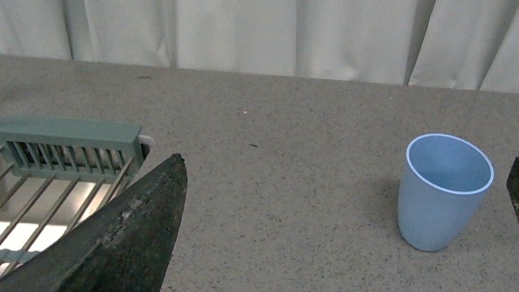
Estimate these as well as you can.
How far do I need to slide sideways to line up with the blue cup (cm)? From here, 13.6 cm to the right.
How far must the end effector move forward until its tips are level with the blue cup (cm)? 22.8 cm from the fingertips.
